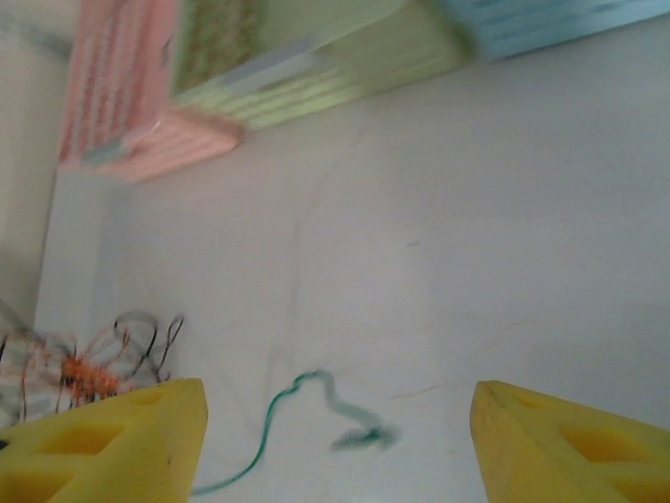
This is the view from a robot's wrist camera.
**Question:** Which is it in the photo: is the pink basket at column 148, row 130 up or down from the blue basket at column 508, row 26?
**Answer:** down

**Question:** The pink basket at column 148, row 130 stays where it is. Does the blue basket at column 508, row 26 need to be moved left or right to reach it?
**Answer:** left

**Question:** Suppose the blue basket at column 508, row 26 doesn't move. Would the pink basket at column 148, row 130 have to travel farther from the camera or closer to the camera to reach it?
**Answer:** closer

